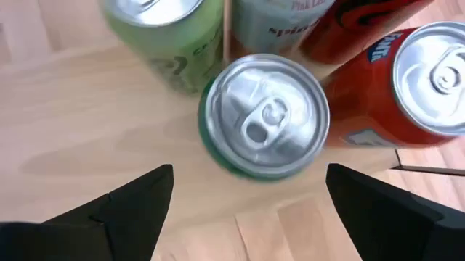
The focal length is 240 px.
If I stand where the camera is, which way do I move my hand to go from the green can near [170, 29] to the silver can near [264, 113], right or left?
right
From the camera's view, if a tape measure were pulled out from the red can near [394, 90] to reach the gripper, which way would it extend, right or left?
left
If this photo were flipped upside down, would the red can near [394, 90] appear above the green can near [170, 29]?
yes
Which direction word would guide someone correctly about where the silver can near [264, 113] is relative to the red can near [394, 90], left or right?
left
